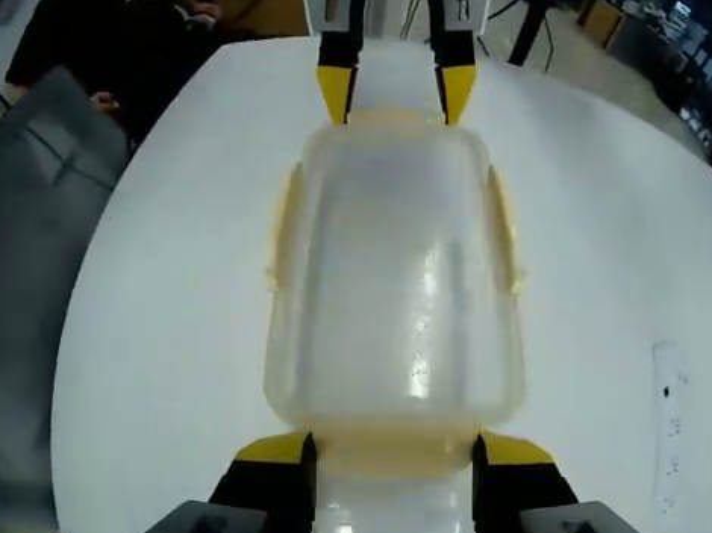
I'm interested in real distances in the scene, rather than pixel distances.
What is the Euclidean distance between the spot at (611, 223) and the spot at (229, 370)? 15.3 inches
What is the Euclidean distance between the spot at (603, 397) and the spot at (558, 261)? 5.0 inches
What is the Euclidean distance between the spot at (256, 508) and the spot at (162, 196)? 11.6 inches
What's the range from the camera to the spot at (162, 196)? 10.5 inches
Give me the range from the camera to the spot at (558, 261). 9.5 inches
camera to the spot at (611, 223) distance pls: 10.5 inches
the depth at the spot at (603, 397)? 7.4 inches
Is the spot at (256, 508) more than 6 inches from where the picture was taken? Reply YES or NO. NO
